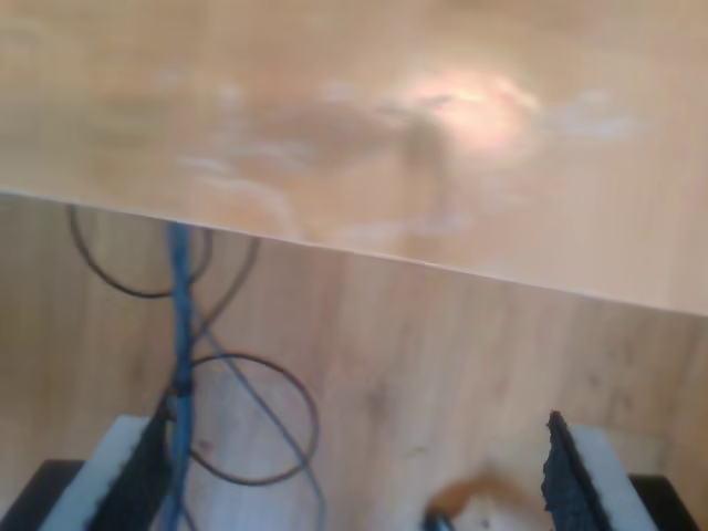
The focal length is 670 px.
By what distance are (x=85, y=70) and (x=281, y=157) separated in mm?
87

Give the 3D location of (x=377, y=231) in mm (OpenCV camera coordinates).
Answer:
(7, -14, 300)

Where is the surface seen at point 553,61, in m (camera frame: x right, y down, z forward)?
(0.081, -0.086, 0.289)

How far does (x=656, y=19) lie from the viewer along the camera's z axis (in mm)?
286

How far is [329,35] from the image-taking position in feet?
0.928

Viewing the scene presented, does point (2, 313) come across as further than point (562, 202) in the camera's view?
Yes

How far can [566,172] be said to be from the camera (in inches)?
11.76

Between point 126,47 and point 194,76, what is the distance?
29 millimetres

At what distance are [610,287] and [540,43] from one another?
11.2 centimetres

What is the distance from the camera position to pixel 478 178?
29.8 cm

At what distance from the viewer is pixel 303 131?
0.951ft

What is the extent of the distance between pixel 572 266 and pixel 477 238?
0.045 metres

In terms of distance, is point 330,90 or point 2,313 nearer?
point 330,90

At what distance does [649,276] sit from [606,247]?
0.024 m

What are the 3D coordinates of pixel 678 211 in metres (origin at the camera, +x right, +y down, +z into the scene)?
(0.141, -0.023, 0.303)

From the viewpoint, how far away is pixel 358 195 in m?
0.297

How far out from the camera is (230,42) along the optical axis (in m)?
0.282

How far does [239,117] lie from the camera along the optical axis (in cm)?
28.7

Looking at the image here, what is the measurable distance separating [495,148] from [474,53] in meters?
0.041

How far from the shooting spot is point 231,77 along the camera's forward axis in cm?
28.4
